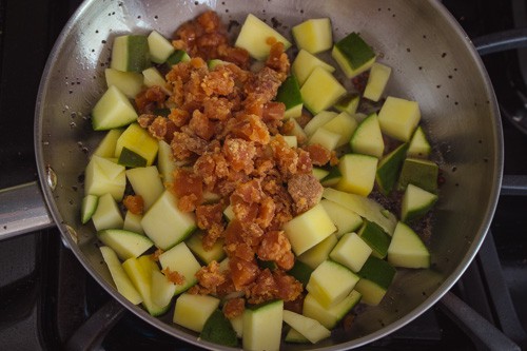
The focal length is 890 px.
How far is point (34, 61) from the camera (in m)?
0.483
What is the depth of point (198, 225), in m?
0.452
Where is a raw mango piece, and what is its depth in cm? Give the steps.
Pixel: (363, 208)
Edge pixels: (324, 189), (395, 223)
Apparent span = √((395 − 324)² + (223 − 189)²) = 79 px
Physical span ≈ 4.2 cm
Distance = focal length × physical span ÷ apparent span = 890 × 4.2 ÷ 79 = 47.3 cm
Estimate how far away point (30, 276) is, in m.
0.446
